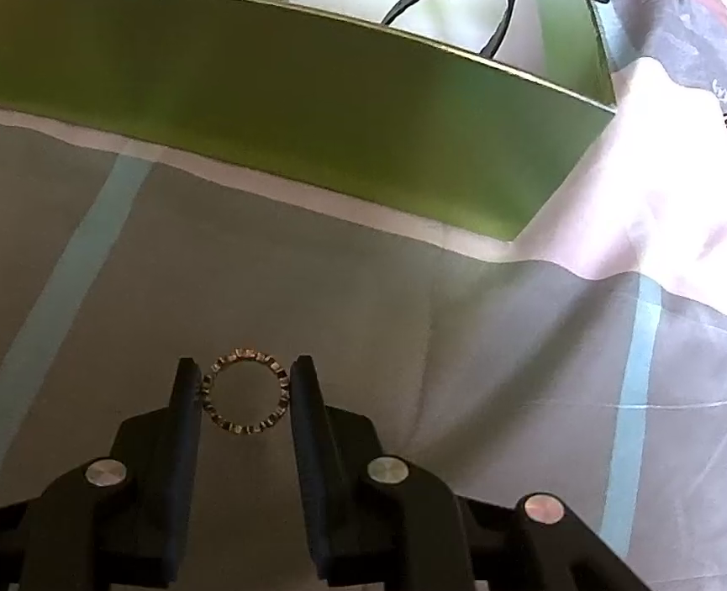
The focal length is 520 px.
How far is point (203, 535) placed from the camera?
126 mm

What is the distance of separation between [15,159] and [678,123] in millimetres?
309

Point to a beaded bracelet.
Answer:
(246, 392)

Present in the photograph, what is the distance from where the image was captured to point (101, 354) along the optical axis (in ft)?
0.454

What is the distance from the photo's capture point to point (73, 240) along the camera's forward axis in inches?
5.89

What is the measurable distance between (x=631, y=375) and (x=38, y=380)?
0.655 ft

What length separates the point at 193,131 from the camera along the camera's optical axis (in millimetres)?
159

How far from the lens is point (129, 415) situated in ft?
0.439

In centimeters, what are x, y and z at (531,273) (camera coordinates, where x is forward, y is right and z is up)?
(17.9, 6.1, 0.7)

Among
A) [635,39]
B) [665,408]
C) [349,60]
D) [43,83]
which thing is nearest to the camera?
[349,60]

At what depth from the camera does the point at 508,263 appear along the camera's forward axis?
0.587 feet

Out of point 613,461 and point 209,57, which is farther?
point 613,461

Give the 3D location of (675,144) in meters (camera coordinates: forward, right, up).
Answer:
(0.222, 0.164, 0.069)

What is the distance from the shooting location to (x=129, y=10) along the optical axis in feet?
0.373

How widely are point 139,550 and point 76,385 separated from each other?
0.087 metres

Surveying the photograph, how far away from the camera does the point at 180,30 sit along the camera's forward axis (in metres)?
0.120

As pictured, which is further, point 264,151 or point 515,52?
point 515,52

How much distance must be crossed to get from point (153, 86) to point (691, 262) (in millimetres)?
228
